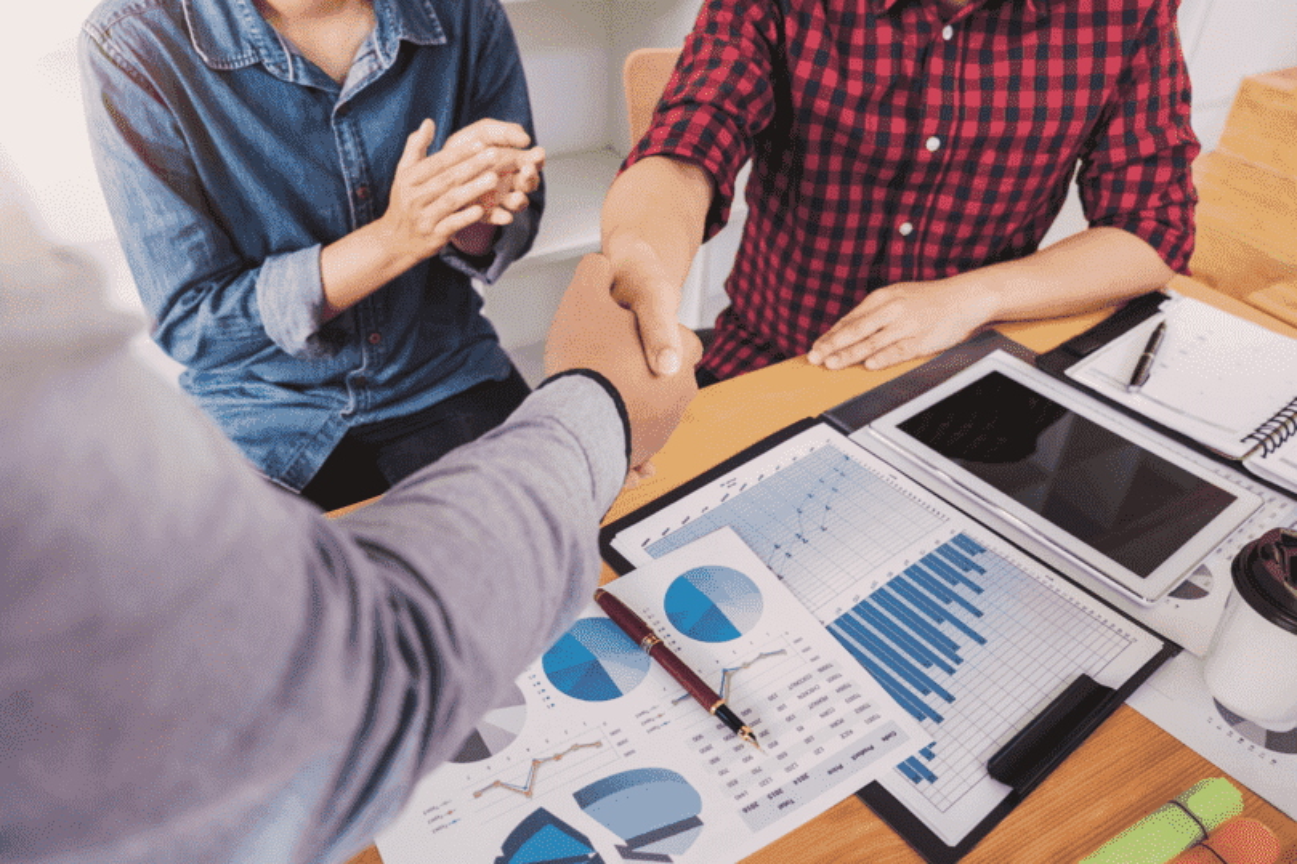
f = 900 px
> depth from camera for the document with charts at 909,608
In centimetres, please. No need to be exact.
50cm
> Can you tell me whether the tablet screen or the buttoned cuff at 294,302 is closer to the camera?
The tablet screen
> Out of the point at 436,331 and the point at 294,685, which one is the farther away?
The point at 436,331
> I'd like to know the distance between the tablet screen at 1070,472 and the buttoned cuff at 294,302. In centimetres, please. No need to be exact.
60cm
